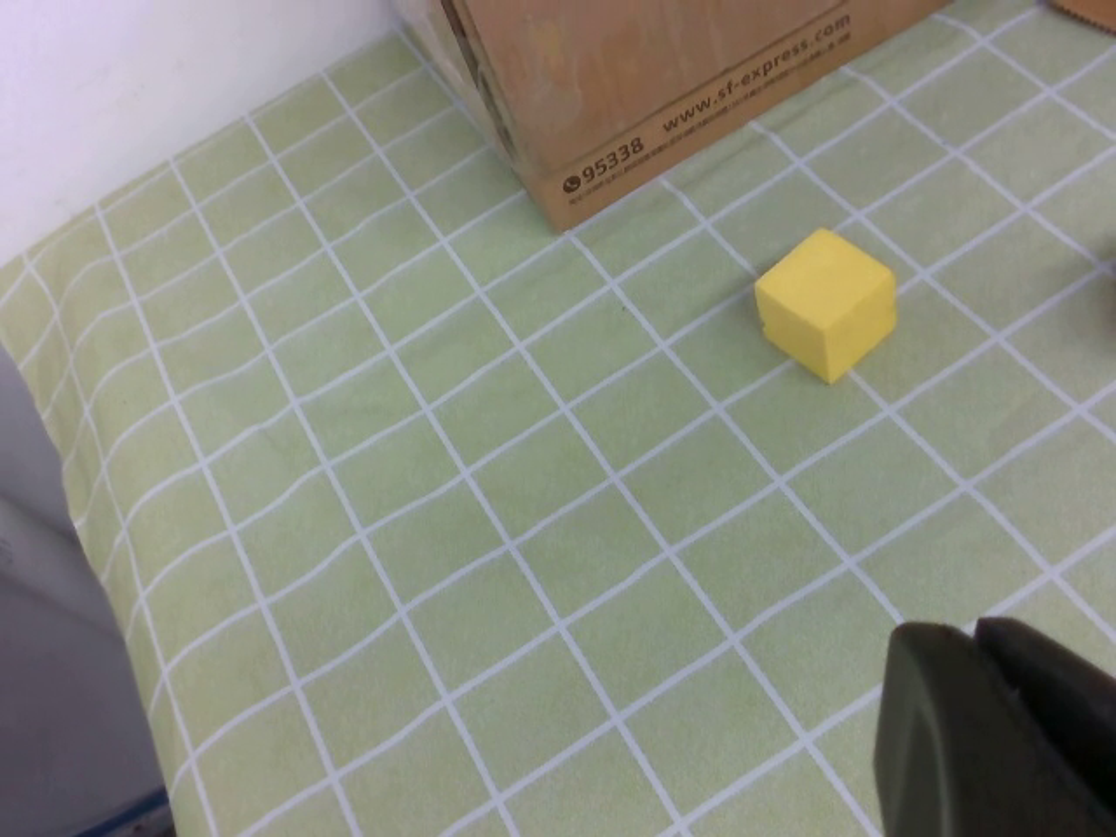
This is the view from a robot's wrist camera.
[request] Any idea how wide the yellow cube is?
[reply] About 4.8 cm
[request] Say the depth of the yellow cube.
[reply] About 38.3 cm
